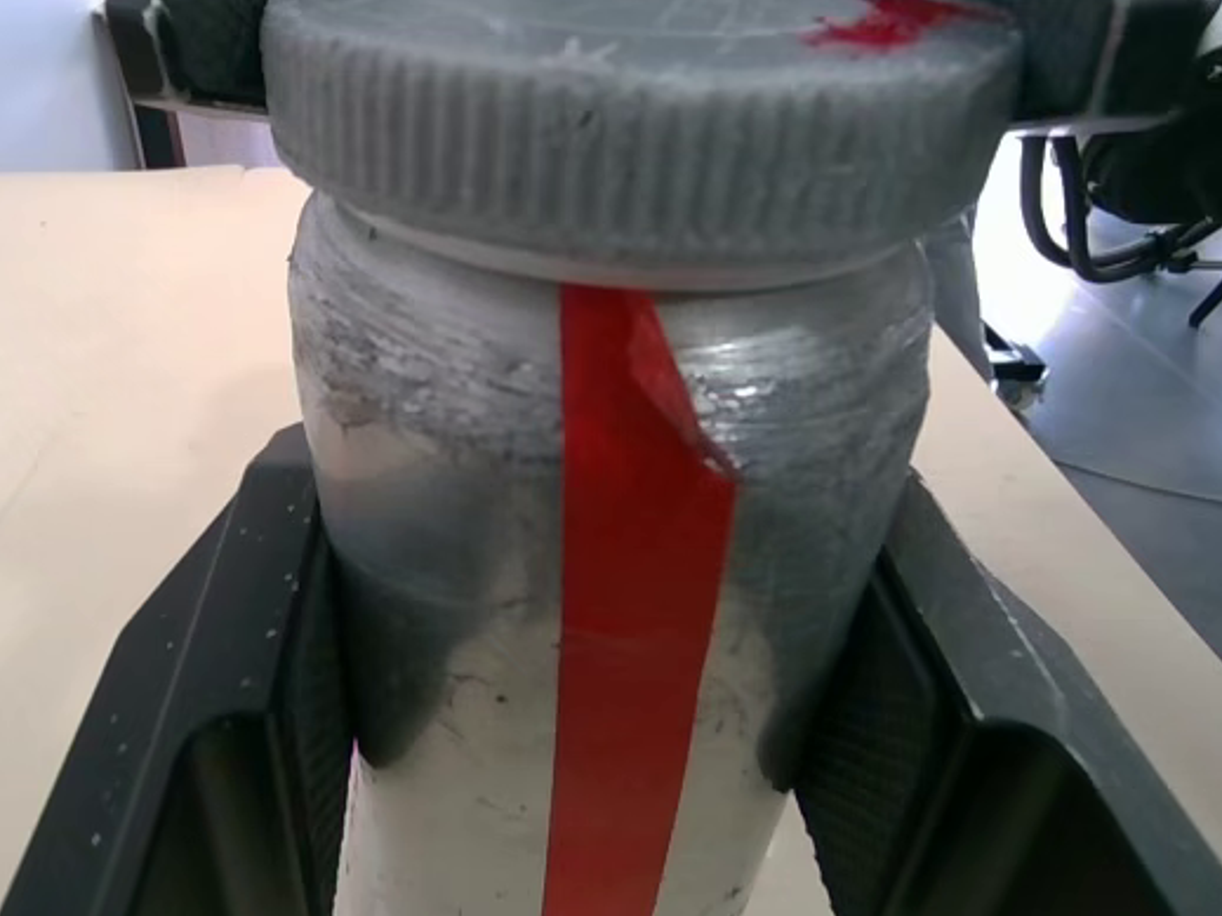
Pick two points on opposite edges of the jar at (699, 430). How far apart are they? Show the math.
Physical span ≈ 4.1 cm
Endpoints: (307, 430), (914, 430)
Span in the image = 914 - 307 = 607 px
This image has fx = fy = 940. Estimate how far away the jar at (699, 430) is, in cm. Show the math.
Distance from the camera = focal length × physical span / span in the image = 940 × 4.1 / 607 = 6.3 cm
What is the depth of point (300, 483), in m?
0.074
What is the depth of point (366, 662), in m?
0.071
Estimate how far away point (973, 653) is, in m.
0.060
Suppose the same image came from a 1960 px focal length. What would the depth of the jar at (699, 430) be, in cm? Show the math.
Distance from the camera = focal length × physical span / span in the image = 1960 × 4.1 / 607 = 13.2 cm
